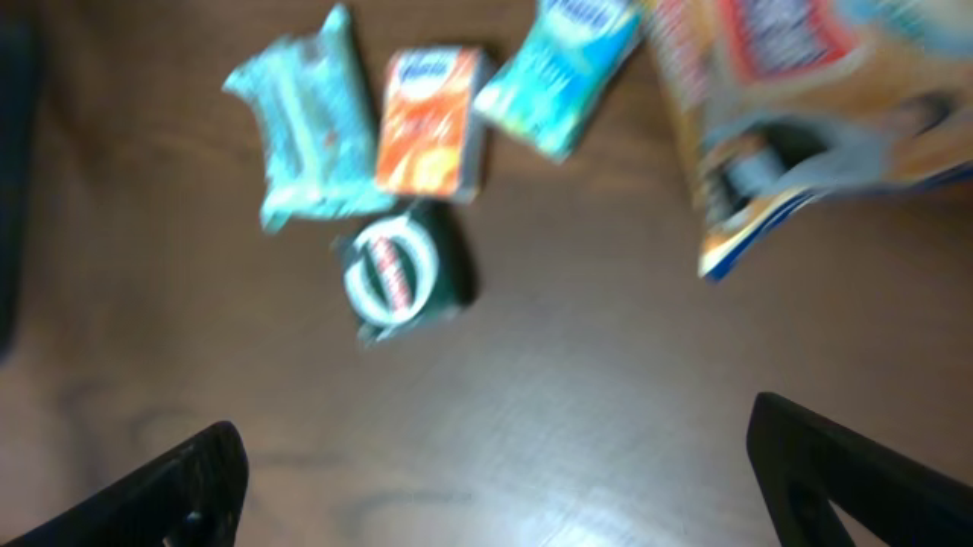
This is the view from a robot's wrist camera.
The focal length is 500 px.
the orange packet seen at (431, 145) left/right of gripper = left
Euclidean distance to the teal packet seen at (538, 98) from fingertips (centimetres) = 17.6
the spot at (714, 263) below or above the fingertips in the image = above
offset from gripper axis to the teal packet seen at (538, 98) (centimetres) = right by 2.5; up by 5.0
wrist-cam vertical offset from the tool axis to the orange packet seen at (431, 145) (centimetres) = up by 2.6
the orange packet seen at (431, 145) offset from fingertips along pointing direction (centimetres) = 18.2
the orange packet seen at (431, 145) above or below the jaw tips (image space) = above
